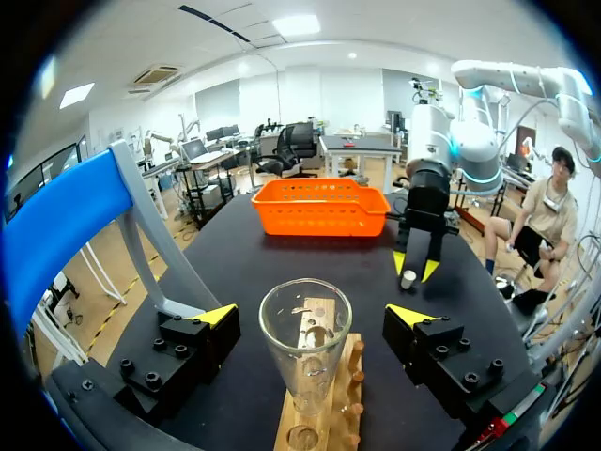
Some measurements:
(1) Does the spot at pixel (x=369, y=243) lie farther from the camera than the spot at pixel (x=261, y=282)?
Solution: Yes
(2) Estimate how far from the lens the spot at pixel (x=478, y=240) is.
Solution: Looks like 5.2 ft.
(3) Depth reading at the spot at pixel (x=341, y=101)?
Solution: Maybe 13.5 ft.
(4) How far back from the lens is the spot at pixel (x=161, y=261)?
Solution: It's roughly 5.1 ft from the lens.
